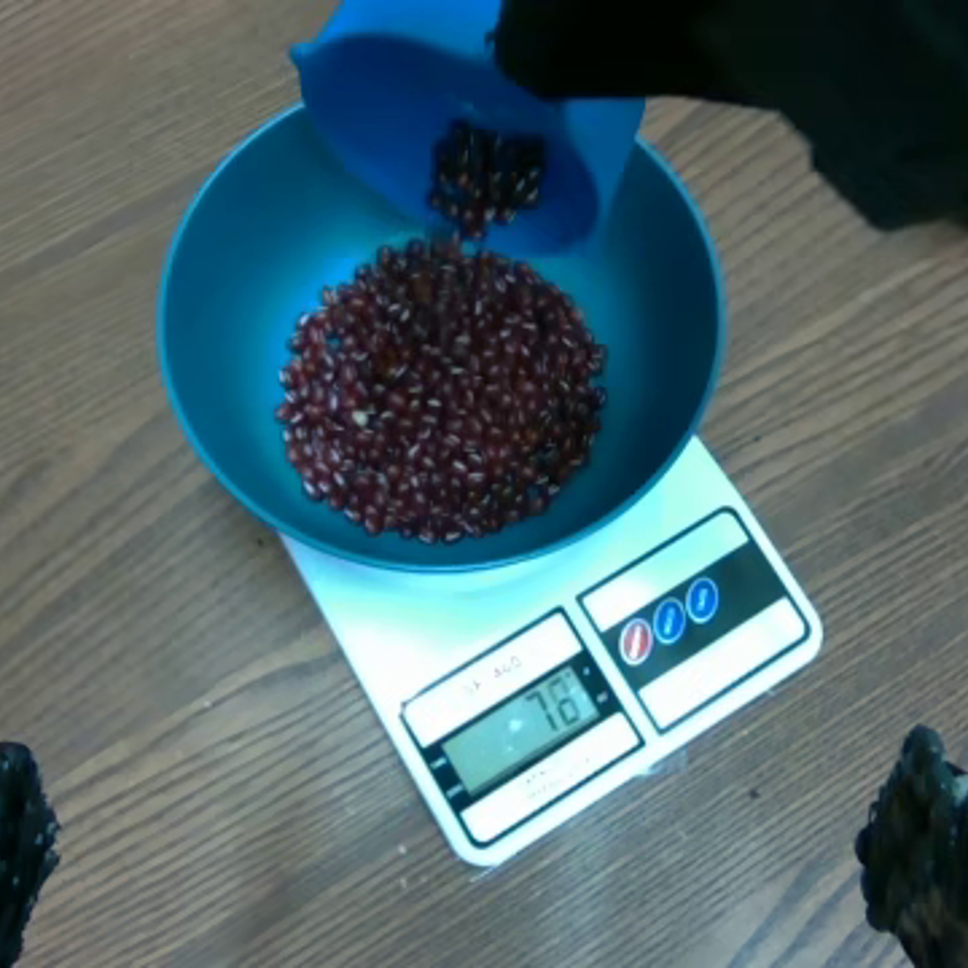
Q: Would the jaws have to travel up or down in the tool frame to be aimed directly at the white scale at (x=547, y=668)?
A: down
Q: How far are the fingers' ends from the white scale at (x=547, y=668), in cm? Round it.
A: 21 centimeters
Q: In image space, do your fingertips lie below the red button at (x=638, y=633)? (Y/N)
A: Y
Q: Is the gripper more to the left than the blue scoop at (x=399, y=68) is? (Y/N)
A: N
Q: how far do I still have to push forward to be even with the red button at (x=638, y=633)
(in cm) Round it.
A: 19 centimeters
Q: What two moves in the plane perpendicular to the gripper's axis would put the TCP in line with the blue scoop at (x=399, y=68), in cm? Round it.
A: left 2 centimeters, up 7 centimeters
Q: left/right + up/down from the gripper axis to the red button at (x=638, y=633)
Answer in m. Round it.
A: right 0.06 meters, down 0.11 meters
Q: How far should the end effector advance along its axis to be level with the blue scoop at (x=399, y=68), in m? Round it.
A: 0.16 meters
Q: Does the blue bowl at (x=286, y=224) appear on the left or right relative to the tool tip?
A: left
